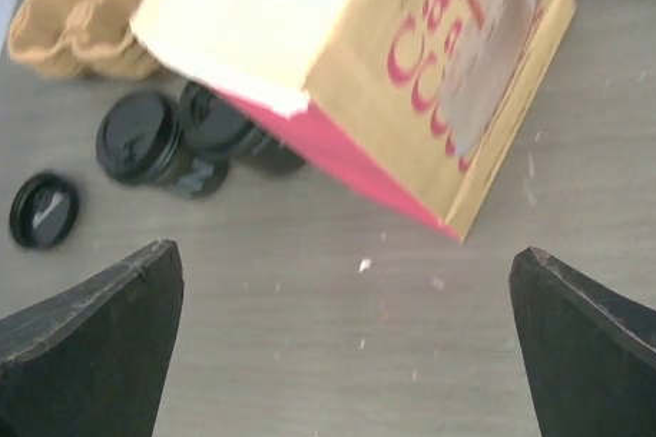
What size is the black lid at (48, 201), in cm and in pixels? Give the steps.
Physical size ≈ 8.7 cm
Endpoints: (26, 246), (61, 176)
Apparent size = √((61 - 26)² + (246 - 176)²) = 78 px
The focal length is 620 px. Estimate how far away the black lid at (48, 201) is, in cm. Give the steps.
Distance from the camera = focal length · physical size / apparent size = 620 · 8.7 / 78 = 69.2 cm
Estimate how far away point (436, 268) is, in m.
0.48
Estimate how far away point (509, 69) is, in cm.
41.6
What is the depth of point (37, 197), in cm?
70.2
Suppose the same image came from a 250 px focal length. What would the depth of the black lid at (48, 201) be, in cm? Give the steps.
Distance from the camera = focal length · physical size / apparent size = 250 · 8.7 / 78 = 27.9 cm
